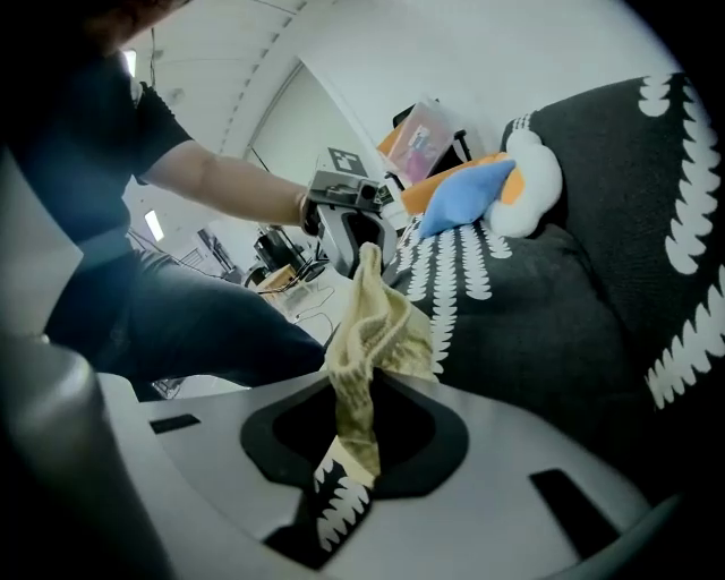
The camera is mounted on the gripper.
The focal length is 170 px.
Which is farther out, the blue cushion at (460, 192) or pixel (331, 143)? pixel (331, 143)
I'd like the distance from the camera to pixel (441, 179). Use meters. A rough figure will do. around 0.73 m
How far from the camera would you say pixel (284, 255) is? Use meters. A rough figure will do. around 2.63 m
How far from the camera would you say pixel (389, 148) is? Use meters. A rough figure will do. around 1.18 m
